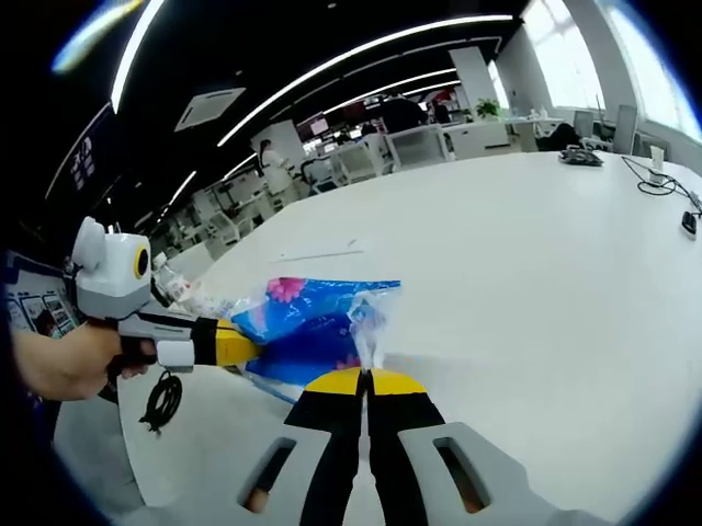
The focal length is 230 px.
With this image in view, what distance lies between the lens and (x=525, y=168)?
487 mm

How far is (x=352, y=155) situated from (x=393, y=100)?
0.84m

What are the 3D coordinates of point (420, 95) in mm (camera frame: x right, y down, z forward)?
(1439, -4224, 4397)

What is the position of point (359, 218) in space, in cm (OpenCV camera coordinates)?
(-0.7, -12.1, 55.9)

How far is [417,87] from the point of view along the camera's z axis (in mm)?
4282

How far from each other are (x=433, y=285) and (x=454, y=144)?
2761mm

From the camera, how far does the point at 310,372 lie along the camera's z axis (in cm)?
15.4

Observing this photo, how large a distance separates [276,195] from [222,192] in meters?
2.51

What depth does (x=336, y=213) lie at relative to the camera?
67.9 cm

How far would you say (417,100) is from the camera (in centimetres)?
445.6

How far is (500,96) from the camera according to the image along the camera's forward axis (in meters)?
3.54

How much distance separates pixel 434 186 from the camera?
57.5 cm

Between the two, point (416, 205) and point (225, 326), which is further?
point (416, 205)

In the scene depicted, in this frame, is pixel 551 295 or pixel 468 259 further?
pixel 468 259

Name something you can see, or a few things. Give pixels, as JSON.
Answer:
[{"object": "black cable", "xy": [162, 403]}]

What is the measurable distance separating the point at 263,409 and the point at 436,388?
0.17 meters

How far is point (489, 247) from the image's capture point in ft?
0.93

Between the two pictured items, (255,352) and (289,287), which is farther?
(289,287)
